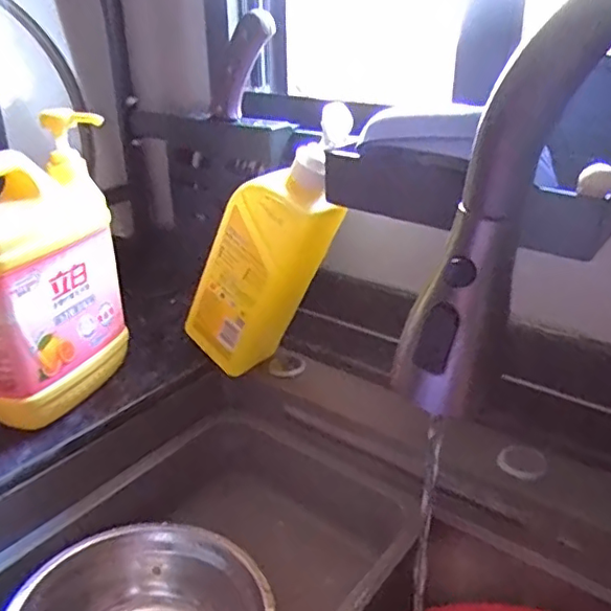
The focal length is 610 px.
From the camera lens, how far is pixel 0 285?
0.425 metres

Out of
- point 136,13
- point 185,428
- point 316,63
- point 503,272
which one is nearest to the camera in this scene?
point 503,272

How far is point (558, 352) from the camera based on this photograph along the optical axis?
1.832 ft

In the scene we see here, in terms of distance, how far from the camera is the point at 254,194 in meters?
0.479

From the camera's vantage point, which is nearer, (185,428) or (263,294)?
(263,294)

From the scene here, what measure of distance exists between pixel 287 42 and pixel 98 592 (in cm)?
57.9

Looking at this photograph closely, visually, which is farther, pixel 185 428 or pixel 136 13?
pixel 136 13

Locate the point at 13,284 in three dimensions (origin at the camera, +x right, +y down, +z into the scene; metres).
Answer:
(-0.207, -0.015, 0.433)

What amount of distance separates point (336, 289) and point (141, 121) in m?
0.288

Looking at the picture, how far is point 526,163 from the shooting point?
24.4cm

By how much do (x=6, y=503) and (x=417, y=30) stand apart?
0.756 metres

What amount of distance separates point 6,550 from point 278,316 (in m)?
0.285

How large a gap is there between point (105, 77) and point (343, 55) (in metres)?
0.304

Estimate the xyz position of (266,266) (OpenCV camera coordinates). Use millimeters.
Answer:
(-32, -32, 499)

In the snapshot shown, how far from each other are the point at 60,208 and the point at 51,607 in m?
0.306

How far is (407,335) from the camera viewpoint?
283mm

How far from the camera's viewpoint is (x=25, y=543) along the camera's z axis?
47.3 centimetres

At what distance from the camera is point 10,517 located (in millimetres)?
462

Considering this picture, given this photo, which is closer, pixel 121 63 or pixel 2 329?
pixel 2 329

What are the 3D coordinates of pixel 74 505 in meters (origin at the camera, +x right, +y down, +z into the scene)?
(-0.190, 0.165, 0.503)

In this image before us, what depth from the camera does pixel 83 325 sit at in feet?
1.681

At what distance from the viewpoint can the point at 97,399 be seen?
539mm

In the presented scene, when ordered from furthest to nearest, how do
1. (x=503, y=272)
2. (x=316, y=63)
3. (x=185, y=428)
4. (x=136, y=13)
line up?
(x=316, y=63)
(x=136, y=13)
(x=185, y=428)
(x=503, y=272)
